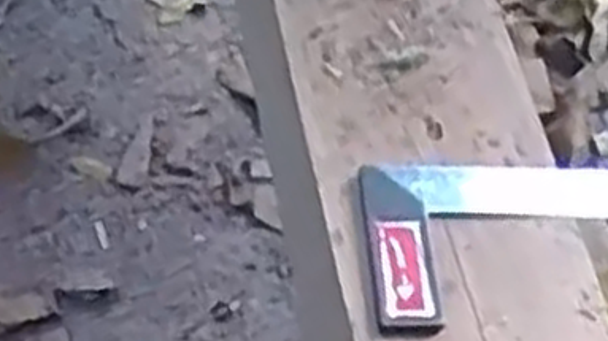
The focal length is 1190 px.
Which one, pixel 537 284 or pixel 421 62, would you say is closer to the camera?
pixel 537 284

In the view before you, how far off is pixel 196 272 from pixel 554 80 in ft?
1.499

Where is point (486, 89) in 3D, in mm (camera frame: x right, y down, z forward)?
(130, -58, 848)

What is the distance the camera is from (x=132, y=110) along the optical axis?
1.285m

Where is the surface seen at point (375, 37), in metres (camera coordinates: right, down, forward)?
(0.052, -0.097, 0.869)

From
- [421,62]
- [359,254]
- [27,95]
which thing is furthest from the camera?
[27,95]

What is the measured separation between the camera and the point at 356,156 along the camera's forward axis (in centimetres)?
80.7

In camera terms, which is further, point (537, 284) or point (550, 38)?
point (550, 38)

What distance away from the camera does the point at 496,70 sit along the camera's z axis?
0.858 meters

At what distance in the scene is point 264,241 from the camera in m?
1.214

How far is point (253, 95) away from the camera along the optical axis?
1.294 m

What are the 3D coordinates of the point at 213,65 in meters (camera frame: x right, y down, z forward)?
(-0.101, -0.117, 1.329)

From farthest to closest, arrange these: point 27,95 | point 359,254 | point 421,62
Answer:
point 27,95, point 421,62, point 359,254

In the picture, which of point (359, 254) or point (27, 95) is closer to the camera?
point (359, 254)

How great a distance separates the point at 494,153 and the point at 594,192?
0.073 metres

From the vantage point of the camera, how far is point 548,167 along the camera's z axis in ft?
2.681

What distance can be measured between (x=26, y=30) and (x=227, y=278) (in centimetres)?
38.5

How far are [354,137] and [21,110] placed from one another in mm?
579

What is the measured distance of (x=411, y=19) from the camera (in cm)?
88.0

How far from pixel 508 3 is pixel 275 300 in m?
0.460

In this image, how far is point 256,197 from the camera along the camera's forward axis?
4.059 ft

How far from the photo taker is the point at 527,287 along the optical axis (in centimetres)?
77.2

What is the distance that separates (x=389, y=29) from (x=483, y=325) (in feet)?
0.784
